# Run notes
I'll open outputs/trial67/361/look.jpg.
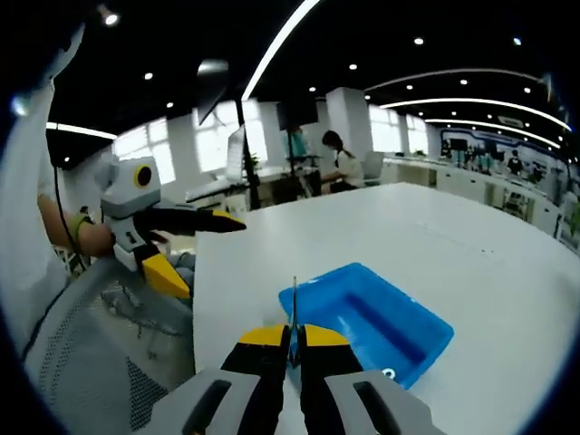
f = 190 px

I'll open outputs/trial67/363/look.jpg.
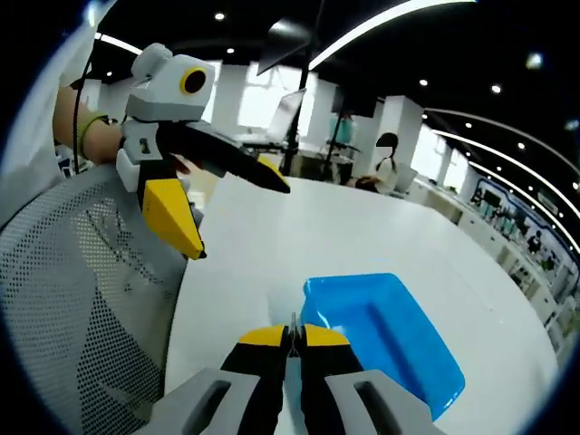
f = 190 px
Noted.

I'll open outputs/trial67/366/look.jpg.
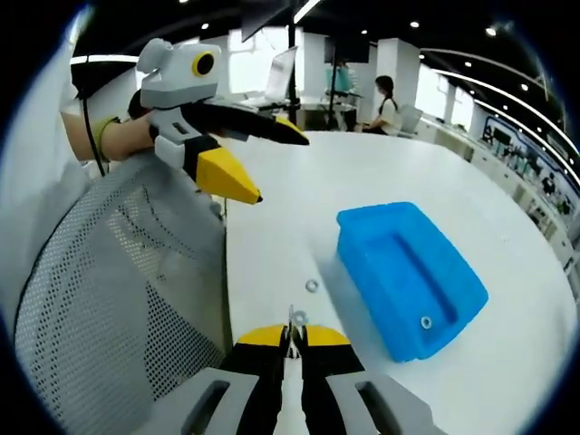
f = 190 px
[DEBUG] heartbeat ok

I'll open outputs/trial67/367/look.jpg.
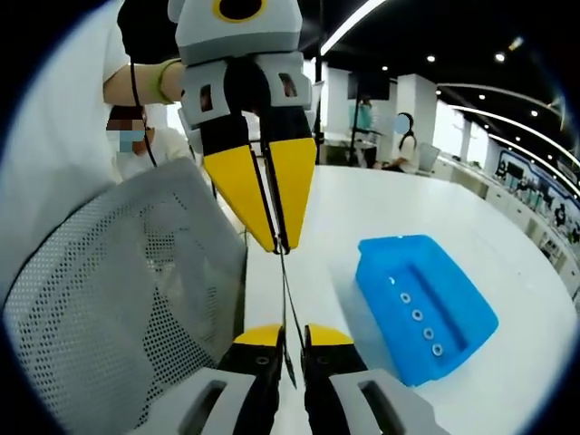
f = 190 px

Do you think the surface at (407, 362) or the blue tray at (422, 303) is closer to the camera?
surface at (407, 362)
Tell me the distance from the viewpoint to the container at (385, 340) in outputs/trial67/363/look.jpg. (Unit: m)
0.18
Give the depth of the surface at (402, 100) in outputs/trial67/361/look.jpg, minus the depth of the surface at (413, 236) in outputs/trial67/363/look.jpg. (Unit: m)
3.11
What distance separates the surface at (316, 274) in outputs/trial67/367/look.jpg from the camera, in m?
0.24
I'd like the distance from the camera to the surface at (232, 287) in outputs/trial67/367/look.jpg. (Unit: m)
0.22
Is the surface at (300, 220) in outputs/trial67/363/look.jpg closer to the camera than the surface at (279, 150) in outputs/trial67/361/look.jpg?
Yes.
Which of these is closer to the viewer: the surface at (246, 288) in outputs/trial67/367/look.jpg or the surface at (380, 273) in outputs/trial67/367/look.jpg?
surface at (380, 273) in outputs/trial67/367/look.jpg
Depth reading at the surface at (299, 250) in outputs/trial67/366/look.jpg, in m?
0.24
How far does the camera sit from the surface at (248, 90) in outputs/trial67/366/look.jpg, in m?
2.98
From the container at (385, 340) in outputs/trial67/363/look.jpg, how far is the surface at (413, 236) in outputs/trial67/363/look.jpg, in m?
0.39
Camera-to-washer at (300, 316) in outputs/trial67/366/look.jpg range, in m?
0.17
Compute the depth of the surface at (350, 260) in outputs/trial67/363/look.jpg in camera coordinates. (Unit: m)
0.31
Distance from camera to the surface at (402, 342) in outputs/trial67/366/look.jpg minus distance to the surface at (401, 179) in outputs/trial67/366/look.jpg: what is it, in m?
-0.27
